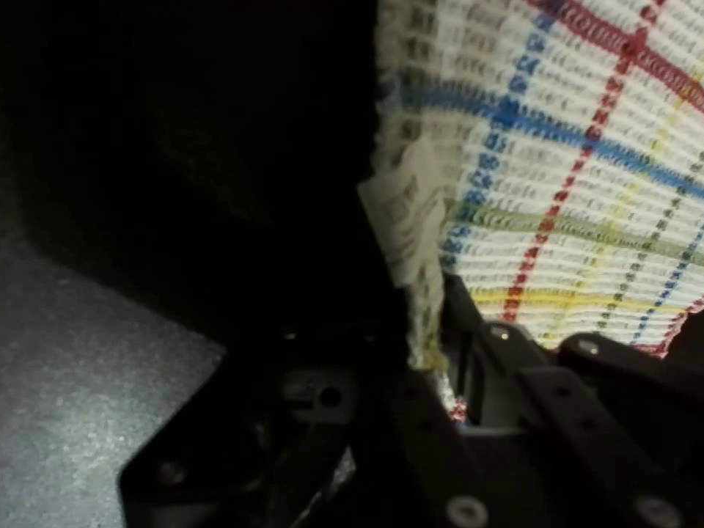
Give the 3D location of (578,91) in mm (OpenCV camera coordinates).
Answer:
(67, -51, 162)

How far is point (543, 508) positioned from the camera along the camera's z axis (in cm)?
8.1

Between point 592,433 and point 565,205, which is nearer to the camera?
point 592,433

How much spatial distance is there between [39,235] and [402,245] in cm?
7.7

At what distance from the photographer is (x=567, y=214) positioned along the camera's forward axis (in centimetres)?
19.0

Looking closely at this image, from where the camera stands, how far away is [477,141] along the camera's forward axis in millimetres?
148

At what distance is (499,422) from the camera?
0.116 m

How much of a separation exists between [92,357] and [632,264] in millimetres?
216

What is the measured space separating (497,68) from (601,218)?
3.59 inches

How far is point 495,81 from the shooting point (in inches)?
5.56

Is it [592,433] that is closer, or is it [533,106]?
[592,433]

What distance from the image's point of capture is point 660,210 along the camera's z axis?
0.747 ft

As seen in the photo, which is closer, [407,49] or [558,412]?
[558,412]

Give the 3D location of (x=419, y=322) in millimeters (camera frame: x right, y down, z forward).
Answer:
(17, 15, 137)

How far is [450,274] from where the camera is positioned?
0.547 feet

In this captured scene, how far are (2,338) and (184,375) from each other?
0.042 metres

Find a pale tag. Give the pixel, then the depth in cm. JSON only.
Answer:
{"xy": [403, 220], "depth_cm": 12.7}

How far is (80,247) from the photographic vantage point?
4.08 inches
